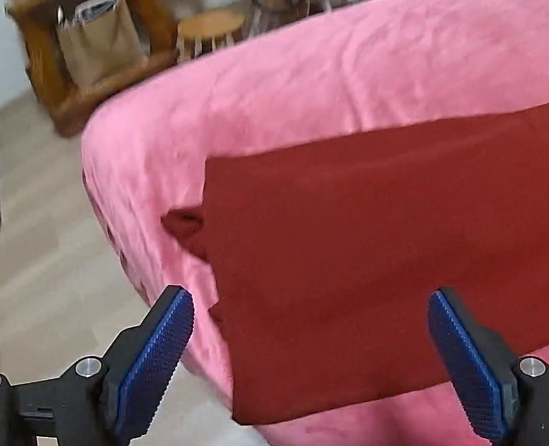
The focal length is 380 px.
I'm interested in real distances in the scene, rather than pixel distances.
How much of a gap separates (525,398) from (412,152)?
0.283 meters

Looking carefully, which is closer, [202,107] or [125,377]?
[125,377]

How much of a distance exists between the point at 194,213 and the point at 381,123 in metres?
0.209

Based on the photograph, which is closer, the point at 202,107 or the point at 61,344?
the point at 202,107

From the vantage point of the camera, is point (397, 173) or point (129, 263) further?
point (129, 263)

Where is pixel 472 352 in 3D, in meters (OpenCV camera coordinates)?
(0.048, 0.033, 0.080)

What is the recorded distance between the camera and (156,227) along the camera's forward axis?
316 mm

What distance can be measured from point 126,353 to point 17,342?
0.906 metres

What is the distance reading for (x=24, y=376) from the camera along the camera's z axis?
669 millimetres

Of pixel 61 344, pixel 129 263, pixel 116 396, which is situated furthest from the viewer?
pixel 61 344

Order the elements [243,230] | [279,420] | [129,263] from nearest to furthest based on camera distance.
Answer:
[279,420] < [243,230] < [129,263]

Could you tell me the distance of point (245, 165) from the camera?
32.8 centimetres

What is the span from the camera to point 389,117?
0.368 m

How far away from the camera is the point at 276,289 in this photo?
0.242 metres

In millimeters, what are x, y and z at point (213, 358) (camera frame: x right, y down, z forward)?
(-44, 94, 249)

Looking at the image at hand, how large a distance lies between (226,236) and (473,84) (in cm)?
35.6

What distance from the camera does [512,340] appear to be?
0.685ft

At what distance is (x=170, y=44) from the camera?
1182 millimetres

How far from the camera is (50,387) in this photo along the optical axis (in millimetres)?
73

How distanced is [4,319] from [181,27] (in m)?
1.104

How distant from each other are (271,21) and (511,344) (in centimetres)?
111.8

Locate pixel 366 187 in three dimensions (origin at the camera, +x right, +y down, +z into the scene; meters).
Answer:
(0.073, -0.028, 0.292)

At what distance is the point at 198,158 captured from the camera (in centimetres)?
35.9
